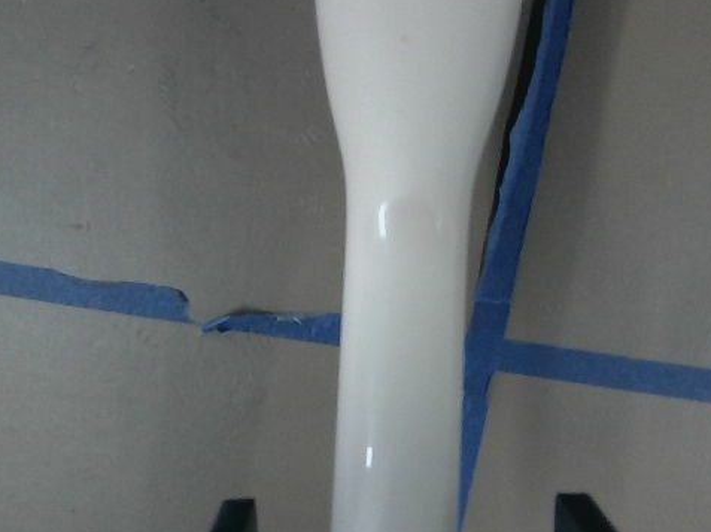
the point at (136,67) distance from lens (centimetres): 17.8
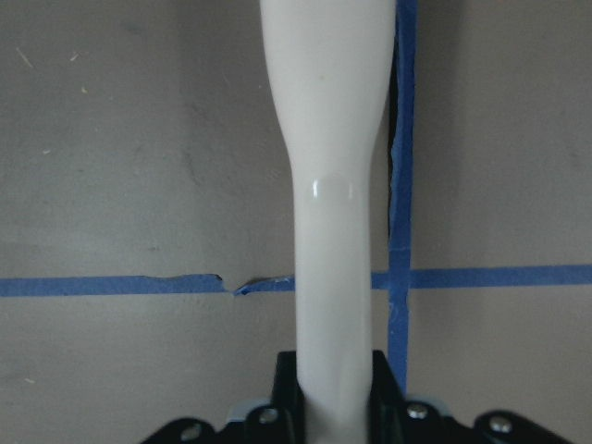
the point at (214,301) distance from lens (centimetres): 21.0
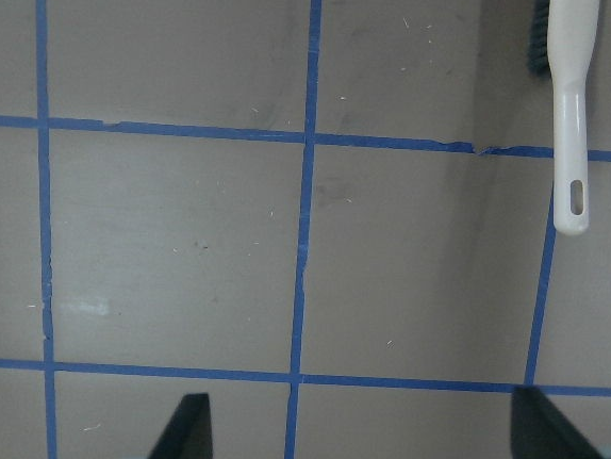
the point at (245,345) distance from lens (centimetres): 49.4
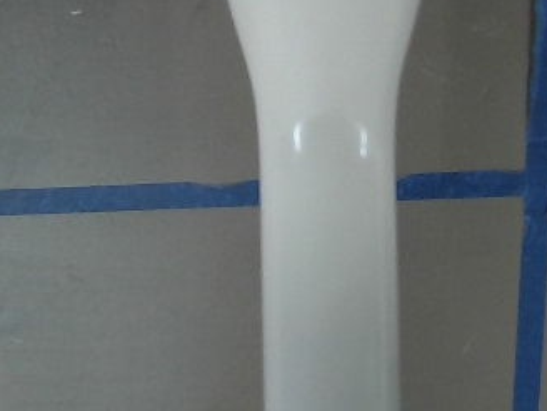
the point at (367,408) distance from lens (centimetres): 12.7
